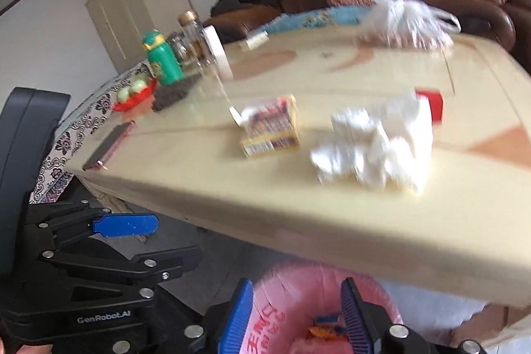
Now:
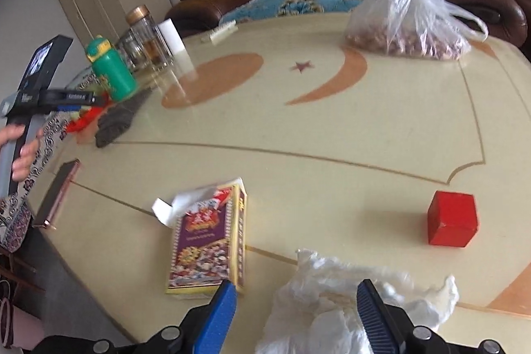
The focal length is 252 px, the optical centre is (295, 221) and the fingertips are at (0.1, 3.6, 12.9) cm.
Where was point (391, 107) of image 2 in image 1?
[390, 72]
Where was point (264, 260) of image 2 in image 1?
[311, 133]
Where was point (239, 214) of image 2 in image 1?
[294, 110]
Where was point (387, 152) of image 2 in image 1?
[388, 89]
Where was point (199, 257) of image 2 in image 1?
[269, 125]
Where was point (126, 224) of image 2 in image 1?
[194, 138]
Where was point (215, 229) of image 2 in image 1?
[280, 113]
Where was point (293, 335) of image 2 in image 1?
[337, 142]
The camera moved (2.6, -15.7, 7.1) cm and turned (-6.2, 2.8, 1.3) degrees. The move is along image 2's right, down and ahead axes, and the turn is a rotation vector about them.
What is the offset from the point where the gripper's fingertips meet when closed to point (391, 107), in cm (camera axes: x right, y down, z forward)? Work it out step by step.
Same point in image 1: (390, 72)
Lens distortion: too large to triangulate
Estimated depth ~ 24.5 cm
Right of the camera ~ 10.6 cm
Down from the camera ~ -12.6 cm
Offset = (right, down, depth) - fingertips = (10.6, -12.6, 24.5) - (0.1, 3.6, 12.9) = (10.5, -16.2, 11.6) cm
Would closing now pinch that exact spot? no
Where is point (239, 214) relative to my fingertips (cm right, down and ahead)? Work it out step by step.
Same point in image 1: (294, 110)
Lens distortion: too large to triangulate
Estimated depth ~ 19.4 cm
Right of the camera = (x - centre x) * depth / focal length = (239 - 295) * 19.4 / 252 = -4.3 cm
Down from the camera = (y - centre y) * depth / focal length = (214 - 221) * 19.4 / 252 = -0.5 cm
Offset = (right, down, depth) - fingertips = (-4.3, -0.5, 19.4) - (0.1, 3.6, 12.9) = (-4.4, -4.1, 6.5) cm
Would closing now pinch that exact spot? no
